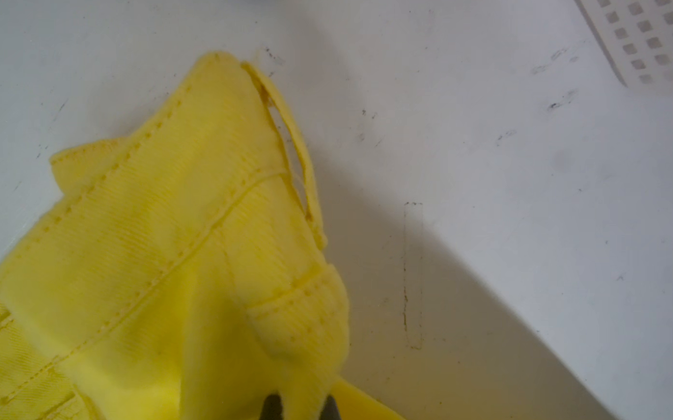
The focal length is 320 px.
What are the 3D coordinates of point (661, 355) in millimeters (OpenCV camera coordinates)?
(242, 104, 267)

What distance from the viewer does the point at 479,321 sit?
223 millimetres

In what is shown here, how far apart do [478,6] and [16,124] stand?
262 mm

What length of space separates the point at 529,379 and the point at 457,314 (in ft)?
0.243

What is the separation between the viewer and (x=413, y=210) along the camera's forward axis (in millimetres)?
207

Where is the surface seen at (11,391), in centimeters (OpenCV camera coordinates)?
(-16.4, 8.6, 14.1)

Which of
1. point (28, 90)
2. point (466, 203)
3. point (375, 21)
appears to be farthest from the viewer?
point (466, 203)

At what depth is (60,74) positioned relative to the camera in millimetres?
151

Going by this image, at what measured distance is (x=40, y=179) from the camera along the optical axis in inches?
5.89

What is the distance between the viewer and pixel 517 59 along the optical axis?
0.221 meters

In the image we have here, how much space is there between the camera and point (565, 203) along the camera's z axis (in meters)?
0.236

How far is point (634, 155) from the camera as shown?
250mm

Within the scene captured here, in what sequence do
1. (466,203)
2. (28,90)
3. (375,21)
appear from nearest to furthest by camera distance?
(28,90) → (375,21) → (466,203)

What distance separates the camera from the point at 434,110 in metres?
0.207

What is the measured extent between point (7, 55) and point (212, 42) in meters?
0.098

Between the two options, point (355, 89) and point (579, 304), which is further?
point (579, 304)

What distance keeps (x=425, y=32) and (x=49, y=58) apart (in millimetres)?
203

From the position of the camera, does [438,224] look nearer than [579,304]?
Yes

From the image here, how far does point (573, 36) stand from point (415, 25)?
108 mm

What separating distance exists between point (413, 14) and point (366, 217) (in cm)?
11.3

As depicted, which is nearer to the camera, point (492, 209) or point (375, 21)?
point (375, 21)

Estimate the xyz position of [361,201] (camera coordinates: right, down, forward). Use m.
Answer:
(0.014, -0.004, 0.197)

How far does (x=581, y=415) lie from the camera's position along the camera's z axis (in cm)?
25.0
